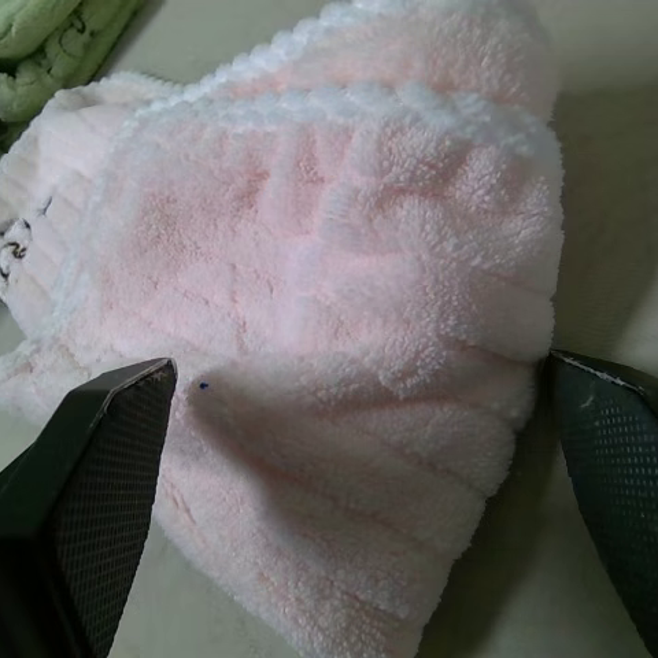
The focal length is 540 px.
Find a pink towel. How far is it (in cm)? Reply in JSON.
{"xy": [320, 225], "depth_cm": 9.4}
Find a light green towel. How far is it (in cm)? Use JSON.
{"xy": [28, 48], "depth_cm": 29.7}
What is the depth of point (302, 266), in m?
0.10
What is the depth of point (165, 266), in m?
0.13
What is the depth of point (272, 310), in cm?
10.3
